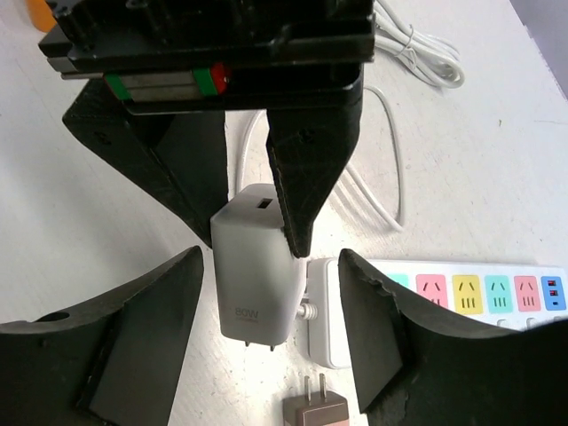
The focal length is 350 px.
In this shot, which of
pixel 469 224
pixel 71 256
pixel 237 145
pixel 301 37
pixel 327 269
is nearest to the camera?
pixel 301 37

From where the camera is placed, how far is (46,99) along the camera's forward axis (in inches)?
9.05

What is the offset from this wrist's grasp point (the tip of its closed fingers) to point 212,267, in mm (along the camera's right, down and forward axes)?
(-45, 19, 101)

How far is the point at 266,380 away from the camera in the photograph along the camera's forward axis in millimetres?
249

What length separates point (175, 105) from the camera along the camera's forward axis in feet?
0.283

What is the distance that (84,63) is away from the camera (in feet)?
0.260

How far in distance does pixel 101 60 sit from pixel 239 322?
108mm

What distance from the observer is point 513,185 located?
16.35 inches

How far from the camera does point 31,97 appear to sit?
22.7cm

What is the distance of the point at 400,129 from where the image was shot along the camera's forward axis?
35.8 centimetres

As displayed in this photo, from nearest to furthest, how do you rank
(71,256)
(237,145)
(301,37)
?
(301,37) → (71,256) → (237,145)

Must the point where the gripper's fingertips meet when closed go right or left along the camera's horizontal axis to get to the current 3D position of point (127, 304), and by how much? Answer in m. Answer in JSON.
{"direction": "left", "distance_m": 0.033}

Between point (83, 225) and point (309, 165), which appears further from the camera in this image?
point (83, 225)

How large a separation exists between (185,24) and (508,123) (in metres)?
0.483

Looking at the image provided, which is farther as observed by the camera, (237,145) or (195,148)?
(237,145)

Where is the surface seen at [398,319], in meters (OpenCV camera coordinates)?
(0.026, 0.022, 0.077)

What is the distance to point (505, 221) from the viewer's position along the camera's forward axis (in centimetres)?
39.5

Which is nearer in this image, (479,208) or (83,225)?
(83,225)

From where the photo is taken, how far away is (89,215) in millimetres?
226

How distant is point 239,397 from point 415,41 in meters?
0.364

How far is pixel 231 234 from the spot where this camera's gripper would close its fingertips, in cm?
2.4

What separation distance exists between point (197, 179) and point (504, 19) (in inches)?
22.25

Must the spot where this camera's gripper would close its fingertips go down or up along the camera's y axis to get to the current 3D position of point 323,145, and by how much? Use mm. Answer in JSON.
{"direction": "up", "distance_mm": 35}

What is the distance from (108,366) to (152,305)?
0.078ft

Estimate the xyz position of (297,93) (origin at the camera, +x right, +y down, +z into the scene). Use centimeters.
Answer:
(0.3, -2.7, 7.7)

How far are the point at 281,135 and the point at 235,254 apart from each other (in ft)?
0.201

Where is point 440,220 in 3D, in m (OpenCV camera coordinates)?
(0.159, 0.002, 0.353)
